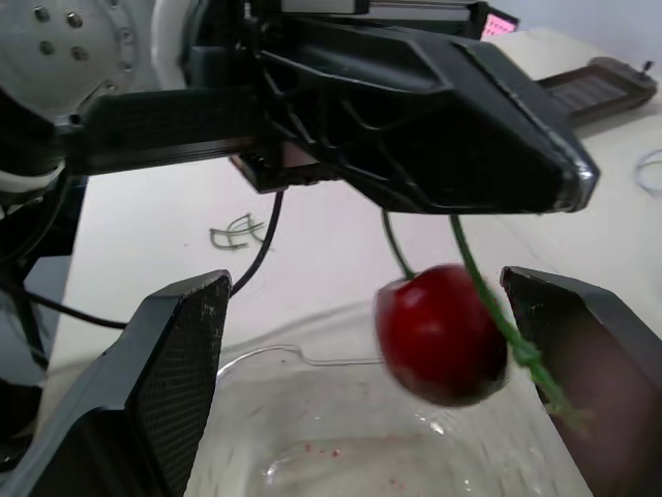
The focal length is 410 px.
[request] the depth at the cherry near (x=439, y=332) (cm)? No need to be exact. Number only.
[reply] 7
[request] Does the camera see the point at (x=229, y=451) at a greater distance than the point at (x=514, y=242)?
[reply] no
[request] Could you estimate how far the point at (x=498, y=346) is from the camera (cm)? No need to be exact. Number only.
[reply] 7
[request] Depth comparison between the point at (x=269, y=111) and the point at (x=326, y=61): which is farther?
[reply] point at (x=269, y=111)
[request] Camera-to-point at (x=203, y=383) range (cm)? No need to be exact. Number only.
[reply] 8
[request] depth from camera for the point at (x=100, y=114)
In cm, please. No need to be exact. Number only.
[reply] 9
